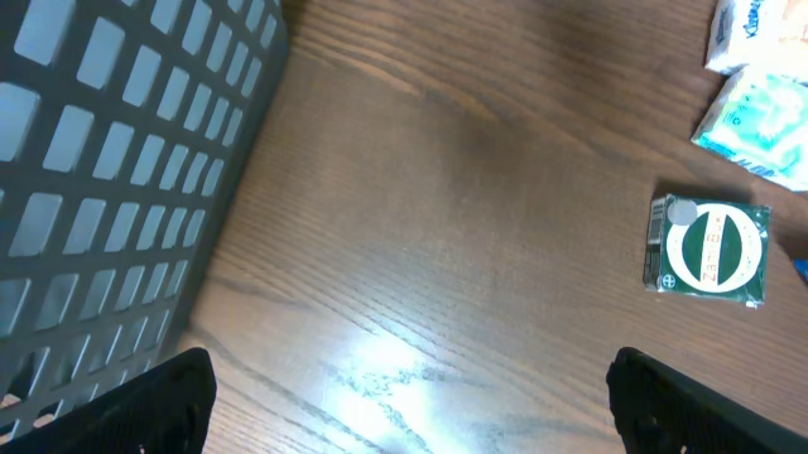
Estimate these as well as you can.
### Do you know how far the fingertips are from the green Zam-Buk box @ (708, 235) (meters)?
0.253 m

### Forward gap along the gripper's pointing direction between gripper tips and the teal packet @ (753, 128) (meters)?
0.185 m

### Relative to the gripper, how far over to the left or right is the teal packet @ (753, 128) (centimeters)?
21.7 cm right

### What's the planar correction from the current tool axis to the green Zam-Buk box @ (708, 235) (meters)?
0.192 m right; 0.045 m down

